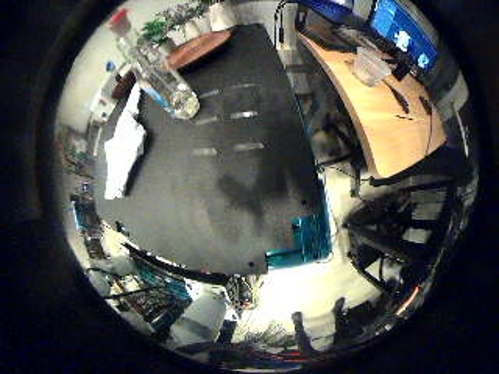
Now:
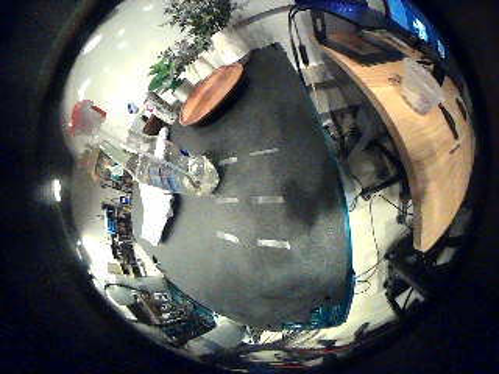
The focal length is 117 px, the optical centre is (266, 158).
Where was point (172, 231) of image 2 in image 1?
[138, 176]
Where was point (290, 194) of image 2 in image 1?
[261, 111]
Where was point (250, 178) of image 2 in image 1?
[228, 103]
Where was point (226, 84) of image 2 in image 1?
[212, 44]
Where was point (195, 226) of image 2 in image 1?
[167, 155]
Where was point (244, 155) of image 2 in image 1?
[224, 89]
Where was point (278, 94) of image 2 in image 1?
[256, 55]
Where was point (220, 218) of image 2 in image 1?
[197, 138]
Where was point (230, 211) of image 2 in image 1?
[207, 129]
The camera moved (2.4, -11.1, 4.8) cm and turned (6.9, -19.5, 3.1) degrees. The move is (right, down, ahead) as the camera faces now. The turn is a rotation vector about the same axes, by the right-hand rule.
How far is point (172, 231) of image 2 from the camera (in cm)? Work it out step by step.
In image 1: (138, 176)
Lens distortion: too large to triangulate
Depth by eye ~ 22.0 cm
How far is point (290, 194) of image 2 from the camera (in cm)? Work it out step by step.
In image 1: (261, 111)
Lens distortion: small
Without the rotation = (261, 111) rotated by (-6.9, 19.5, -3.1) degrees = (299, 125)
Parallax in y = 125 - 194 = -69 px
Pixels from centre = 125 - 158 = -33 px
Depth = (focal length * move down - pixels from centre * move ahead) / parallax = (117 * (-11.1) - (-33) * 4.8) / (-69) = (-1298.7 - (-158.4)) / (-69) = -1140.3 / (-69) = 16.5 cm
